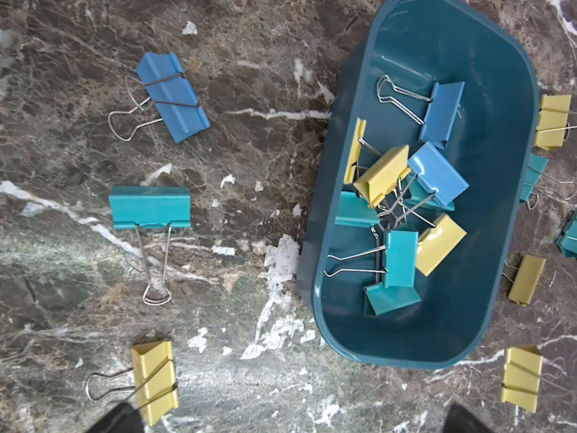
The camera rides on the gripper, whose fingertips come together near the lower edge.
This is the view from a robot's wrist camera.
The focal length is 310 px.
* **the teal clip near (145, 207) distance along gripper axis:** 13.8 cm.
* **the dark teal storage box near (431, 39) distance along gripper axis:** 22.7 cm.
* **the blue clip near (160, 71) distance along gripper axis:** 16.9 cm.
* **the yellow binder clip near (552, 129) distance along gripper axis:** 28.3 cm.
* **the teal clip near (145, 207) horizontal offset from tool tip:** Left: 9.7 cm.
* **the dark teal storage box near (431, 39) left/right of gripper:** Right.
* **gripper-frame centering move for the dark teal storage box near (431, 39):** Right: 11.3 cm; up: 11.0 cm.
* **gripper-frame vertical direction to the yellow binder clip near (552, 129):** Up.
